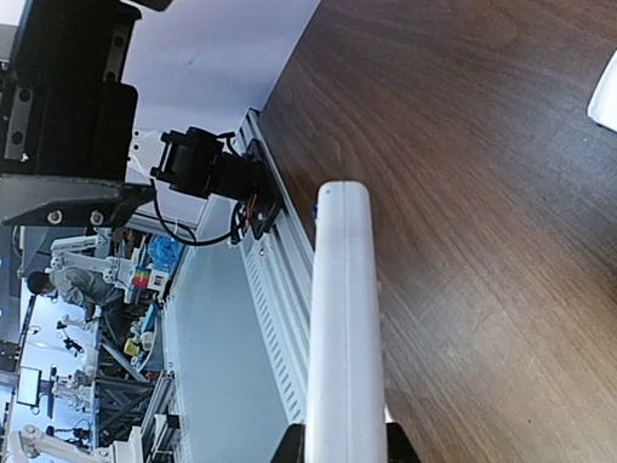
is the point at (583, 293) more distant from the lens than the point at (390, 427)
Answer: Yes
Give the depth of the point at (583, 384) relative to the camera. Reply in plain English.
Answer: Maybe 16.4 cm.
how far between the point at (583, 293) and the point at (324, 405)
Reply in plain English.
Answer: Somewhere around 17.2 cm.
